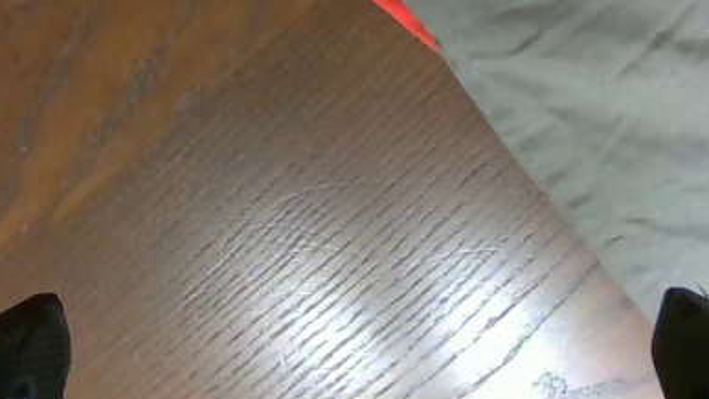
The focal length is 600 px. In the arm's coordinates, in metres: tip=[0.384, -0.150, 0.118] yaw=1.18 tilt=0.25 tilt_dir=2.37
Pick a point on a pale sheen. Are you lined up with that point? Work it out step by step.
Pale sheen: at (381, 252)
Spot straight below the gripper: (326, 151)
Error right in the image ≈ 0.020 m
Error up in the image ≈ -0.041 m
Image right, in the arm's axes = (cos(yaw), sin(yaw)) = (cos(1.18), sin(1.18)) = (0.381, 0.925)
Image up, in the arm's axes = (-sin(yaw), cos(yaw)) = (-0.925, 0.381)
Move = error right * image right + error up * image up = 0.020 * (0.381, 0.925) + (-0.041) * (-0.925, 0.381) = (0.046, 0.003) m
New position = tip + move = (0.384, -0.150) + (0.046, 0.003) = (0.430, -0.147) m
Length of the move = sqrt(0.046^2 + 0.003^2) = 0.046 m
Lined up (within 0.02 m)? 0.046 >= 0.02, so no
